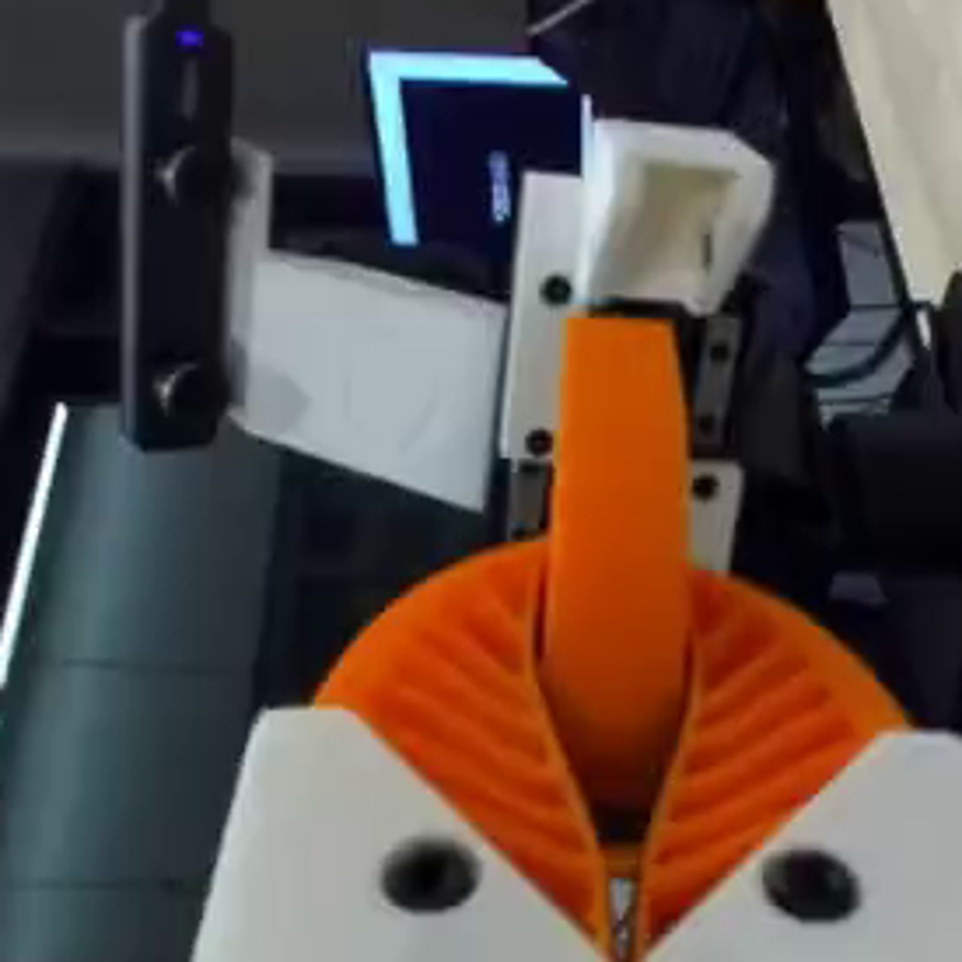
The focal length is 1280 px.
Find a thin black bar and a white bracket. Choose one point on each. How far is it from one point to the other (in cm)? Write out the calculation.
Thin black bar: at (176, 211), depth ≈ 36.3 cm
White bracket: at (652, 211), depth ≈ 27.4 cm
Difference in the image plane ≈ 13.2 cm
Depth difference = 36.3 - 27.4 = 8.9 cm
Straight-line distance = sqrt(difference in the image plane^2 + depth difference^2) = sqrt(13.2^2 + 8.9^2) = 15.9 cm
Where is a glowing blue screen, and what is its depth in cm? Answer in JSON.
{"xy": [481, 138], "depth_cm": 197.4}
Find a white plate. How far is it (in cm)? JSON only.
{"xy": [365, 372], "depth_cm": 36.8}
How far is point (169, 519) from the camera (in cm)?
355.5
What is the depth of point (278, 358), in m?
0.378
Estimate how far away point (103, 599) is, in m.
3.353
